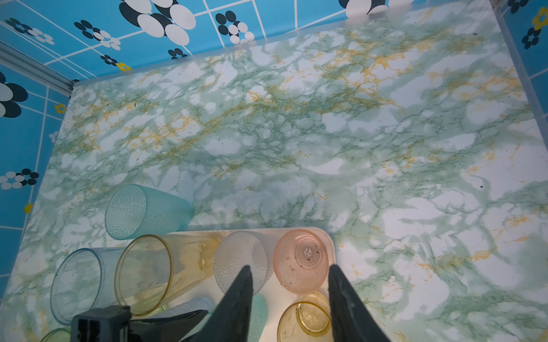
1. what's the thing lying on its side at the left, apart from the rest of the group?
it's a teal textured cup.
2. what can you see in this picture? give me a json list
["cups", "tray", "marble-patterned tabletop", "blue tiled surface with flower patterns", "gripper fingers"]
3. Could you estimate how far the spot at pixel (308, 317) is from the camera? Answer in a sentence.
In this image, the depth of the spot at pixel (308, 317) is roughly 296 millimeters.
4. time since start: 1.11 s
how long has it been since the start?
1.11 s
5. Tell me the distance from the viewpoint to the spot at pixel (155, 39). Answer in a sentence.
In this image, the depth of the spot at pixel (155, 39) is roughly 509 millimeters.
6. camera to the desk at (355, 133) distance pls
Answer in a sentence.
From where the picture was taken, the desk at (355, 133) is about 361 millimeters away.
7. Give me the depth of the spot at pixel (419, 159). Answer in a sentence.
The picture puts the spot at pixel (419, 159) at a depth of 324 millimeters.
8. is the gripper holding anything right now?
doesn't look like it
